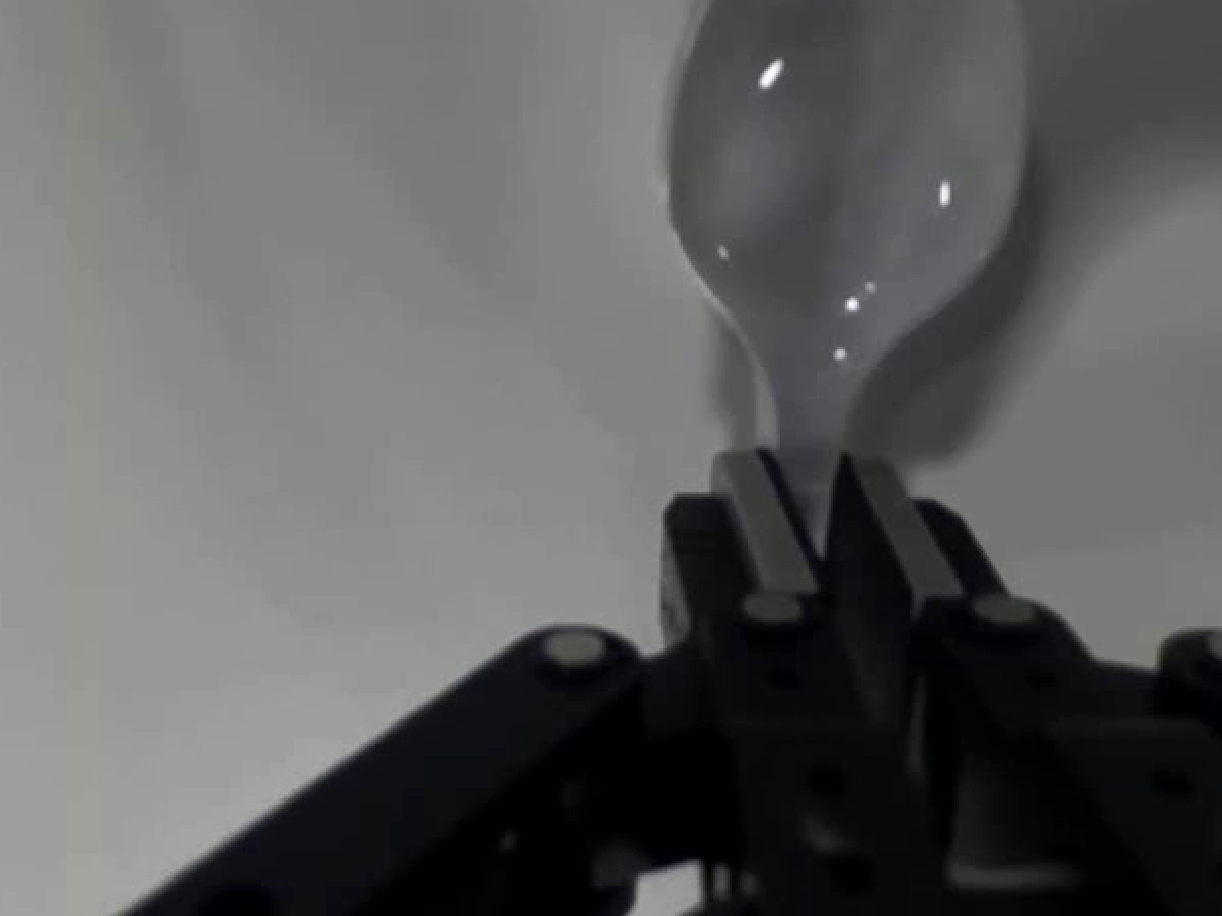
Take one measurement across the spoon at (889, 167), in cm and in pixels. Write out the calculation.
True size ≈ 4.0 cm
Edges: (668, 172), (1029, 164)
Size in the image = √((1029 - 668)² + (172 - 164)²) = 361 px
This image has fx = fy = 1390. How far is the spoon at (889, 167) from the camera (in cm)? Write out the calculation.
Distance = focal length × true size / size in the image = 1390 × 4.0 / 361 = 15.4 cm
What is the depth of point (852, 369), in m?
0.167
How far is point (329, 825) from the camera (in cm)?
9.7
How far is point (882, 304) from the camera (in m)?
0.165
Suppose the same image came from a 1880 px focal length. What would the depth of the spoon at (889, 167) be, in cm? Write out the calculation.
Distance = focal length × true size / size in the image = 1880 × 4.0 / 361 = 20.8 cm
